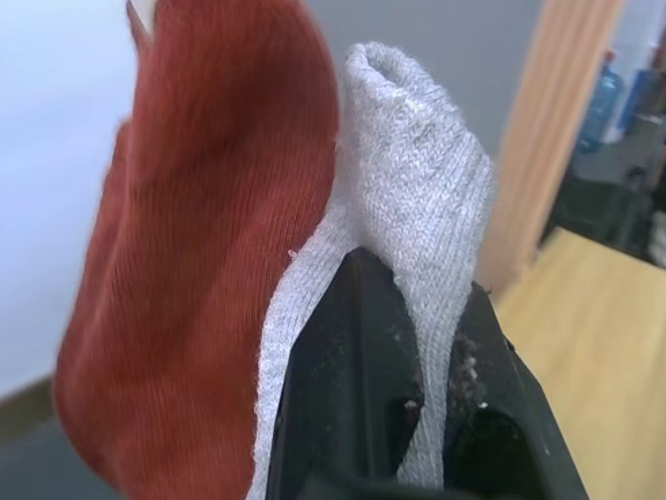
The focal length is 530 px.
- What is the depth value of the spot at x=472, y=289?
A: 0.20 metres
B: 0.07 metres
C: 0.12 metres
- B: 0.07 metres
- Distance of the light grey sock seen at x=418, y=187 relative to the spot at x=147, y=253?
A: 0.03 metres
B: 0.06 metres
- B: 0.06 metres
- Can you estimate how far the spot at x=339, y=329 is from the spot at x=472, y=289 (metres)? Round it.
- 0.02 metres.
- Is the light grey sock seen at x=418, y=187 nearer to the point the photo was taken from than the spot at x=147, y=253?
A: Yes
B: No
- A: Yes
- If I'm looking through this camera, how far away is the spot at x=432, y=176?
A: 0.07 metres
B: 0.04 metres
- A: 0.07 metres
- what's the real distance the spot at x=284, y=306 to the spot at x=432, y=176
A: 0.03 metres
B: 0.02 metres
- A: 0.03 metres
